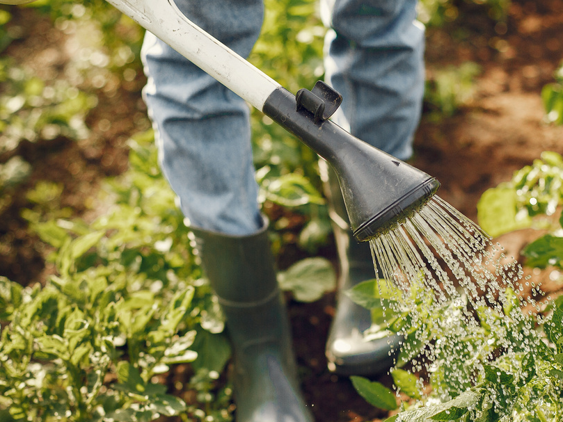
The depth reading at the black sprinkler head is 30.2 in.
